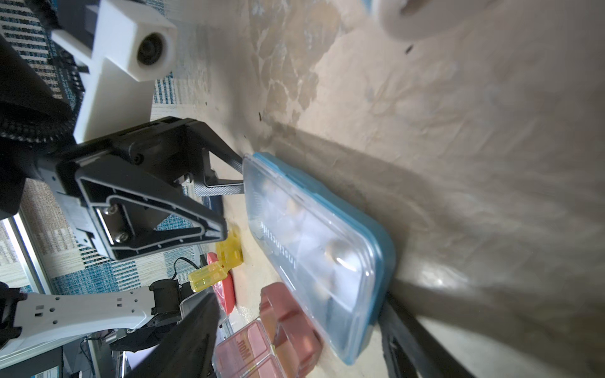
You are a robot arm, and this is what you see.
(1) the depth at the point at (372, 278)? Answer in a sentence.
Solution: It's roughly 80 millimetres from the lens.
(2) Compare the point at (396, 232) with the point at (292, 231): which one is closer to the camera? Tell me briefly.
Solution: The point at (396, 232), by the look of it.
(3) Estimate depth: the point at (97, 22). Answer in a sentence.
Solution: I'd estimate 115 millimetres.
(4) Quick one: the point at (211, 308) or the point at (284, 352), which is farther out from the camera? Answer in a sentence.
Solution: It's the point at (284, 352).
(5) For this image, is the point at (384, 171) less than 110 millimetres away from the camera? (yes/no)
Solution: yes
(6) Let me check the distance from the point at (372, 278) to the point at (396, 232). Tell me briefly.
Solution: About 21 millimetres apart.
